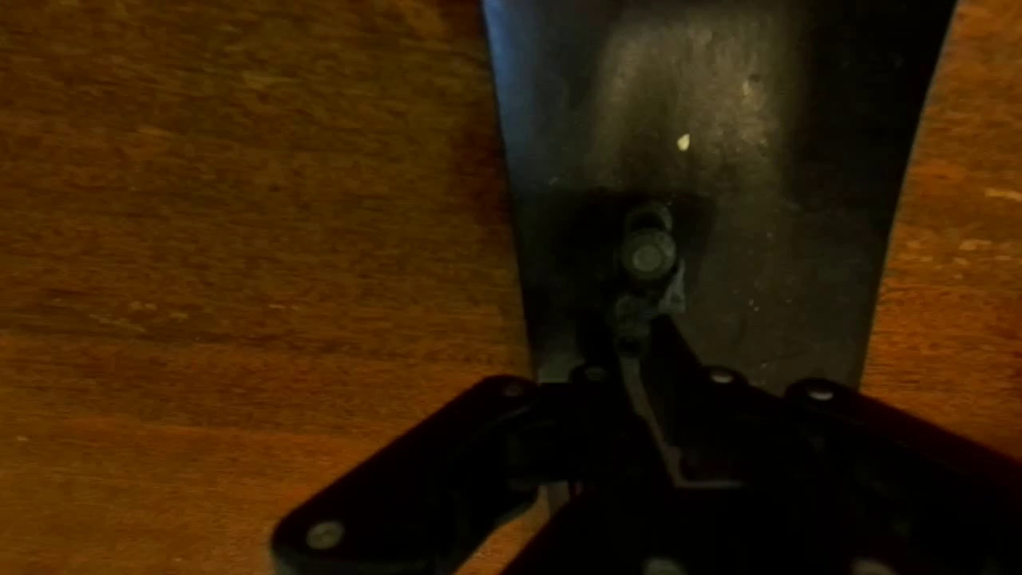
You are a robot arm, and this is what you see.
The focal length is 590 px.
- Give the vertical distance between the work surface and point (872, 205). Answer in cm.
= 1.6
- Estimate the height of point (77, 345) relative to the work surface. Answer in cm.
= 0.0
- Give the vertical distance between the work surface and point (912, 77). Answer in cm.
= 1.9
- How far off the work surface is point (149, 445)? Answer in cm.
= 0.0
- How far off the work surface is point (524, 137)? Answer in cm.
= 1.9
